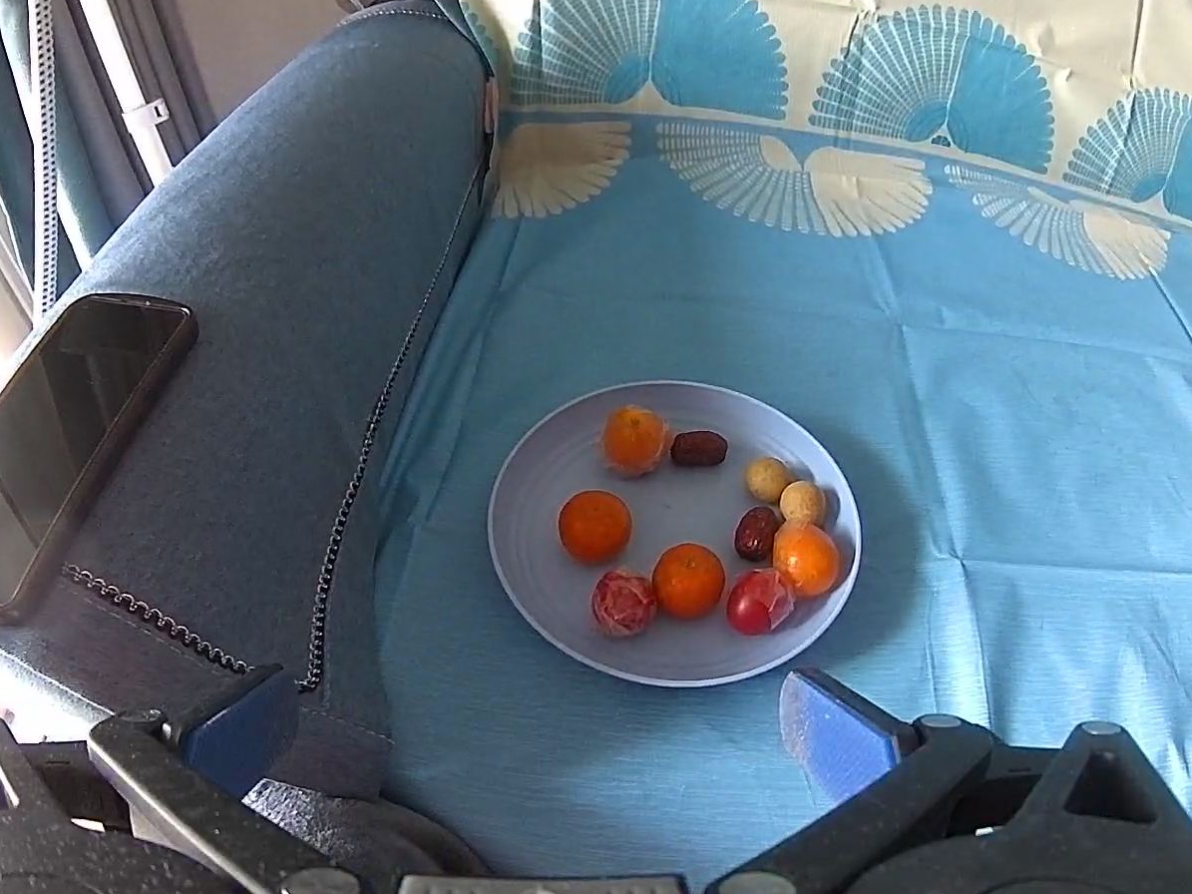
Prompt: If the red fruit at 762,599 rolls and bumps the dark phone at 8,504, does the dark phone at 8,504 get pushed left or right as the camera sees it? Format: JSON
Response: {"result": "left"}

Prompt: Which way would a fan aimed from the dark phone at 8,504 at the red fruit at 762,599 push the air, right or left as seen by the camera? Format: JSON
Response: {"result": "right"}

Prompt: Would the lens need a shorter focus distance for the dark phone at 8,504 than for the red fruit at 762,599? Format: JSON
Response: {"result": "yes"}

